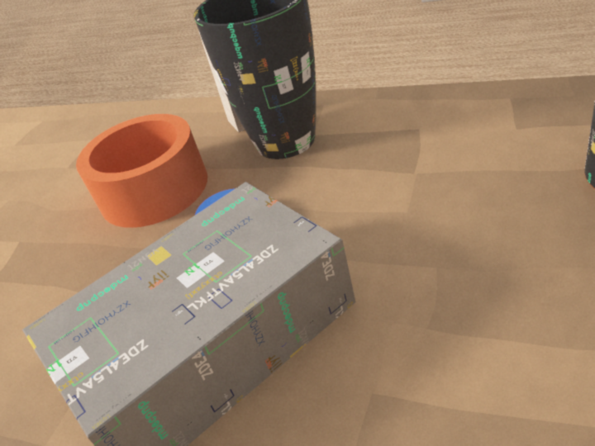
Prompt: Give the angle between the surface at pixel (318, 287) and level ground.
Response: 90 degrees

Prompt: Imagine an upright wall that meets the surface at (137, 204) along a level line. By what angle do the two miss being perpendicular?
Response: 90 degrees

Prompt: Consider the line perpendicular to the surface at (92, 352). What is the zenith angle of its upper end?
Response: 0 degrees

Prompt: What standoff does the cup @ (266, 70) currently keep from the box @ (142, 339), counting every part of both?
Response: 0.092 m

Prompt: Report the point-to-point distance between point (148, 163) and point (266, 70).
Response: 0.117 m

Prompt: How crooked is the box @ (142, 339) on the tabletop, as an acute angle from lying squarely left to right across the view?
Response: 41 degrees

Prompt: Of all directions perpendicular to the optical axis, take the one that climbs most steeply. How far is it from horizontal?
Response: 50 degrees

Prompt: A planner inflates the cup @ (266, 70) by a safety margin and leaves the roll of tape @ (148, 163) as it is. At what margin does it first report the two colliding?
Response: 0.039 m

